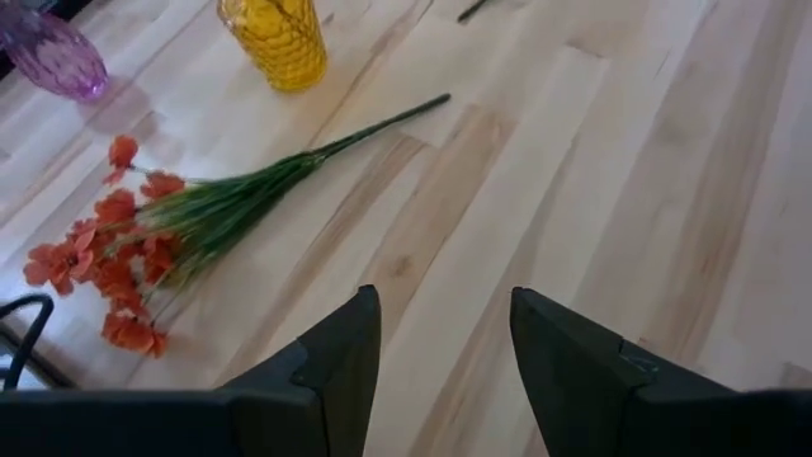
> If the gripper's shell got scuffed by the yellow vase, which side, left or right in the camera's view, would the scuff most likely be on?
Left.
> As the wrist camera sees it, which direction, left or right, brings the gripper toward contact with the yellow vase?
Left.
